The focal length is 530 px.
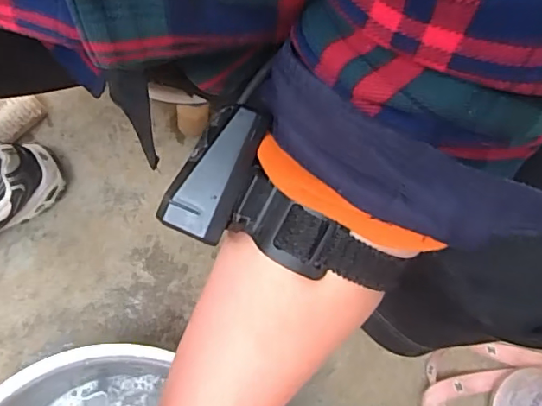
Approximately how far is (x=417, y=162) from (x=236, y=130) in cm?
8.8

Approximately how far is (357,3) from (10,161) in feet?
1.642

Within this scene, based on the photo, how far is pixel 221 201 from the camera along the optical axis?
25.3 cm

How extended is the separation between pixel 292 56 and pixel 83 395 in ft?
1.653

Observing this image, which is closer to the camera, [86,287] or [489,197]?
[489,197]

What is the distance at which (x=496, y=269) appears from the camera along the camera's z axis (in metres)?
0.278

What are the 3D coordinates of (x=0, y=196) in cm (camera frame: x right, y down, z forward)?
(-30.6, -0.7, 57.5)

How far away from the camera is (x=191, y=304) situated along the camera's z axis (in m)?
0.631

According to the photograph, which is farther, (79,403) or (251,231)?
(79,403)

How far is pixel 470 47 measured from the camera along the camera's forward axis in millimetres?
167

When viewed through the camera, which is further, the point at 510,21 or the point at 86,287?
the point at 86,287

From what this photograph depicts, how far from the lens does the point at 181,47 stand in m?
0.251

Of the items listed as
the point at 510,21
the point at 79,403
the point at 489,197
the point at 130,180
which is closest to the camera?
the point at 510,21

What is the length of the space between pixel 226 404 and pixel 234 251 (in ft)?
0.247

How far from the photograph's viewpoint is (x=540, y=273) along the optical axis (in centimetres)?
26.1

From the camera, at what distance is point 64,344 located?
2.000 feet

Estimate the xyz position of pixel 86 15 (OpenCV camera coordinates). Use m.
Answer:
(-0.079, -0.079, 0.218)

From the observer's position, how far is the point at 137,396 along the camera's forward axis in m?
0.582

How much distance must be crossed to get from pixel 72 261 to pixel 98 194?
0.294ft

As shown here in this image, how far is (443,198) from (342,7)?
0.270 feet

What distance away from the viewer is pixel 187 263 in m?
0.636

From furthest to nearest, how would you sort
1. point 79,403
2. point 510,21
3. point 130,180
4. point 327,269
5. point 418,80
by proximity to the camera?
point 130,180 > point 79,403 > point 327,269 > point 418,80 > point 510,21

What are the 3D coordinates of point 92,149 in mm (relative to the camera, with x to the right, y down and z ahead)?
(-233, -68, 666)
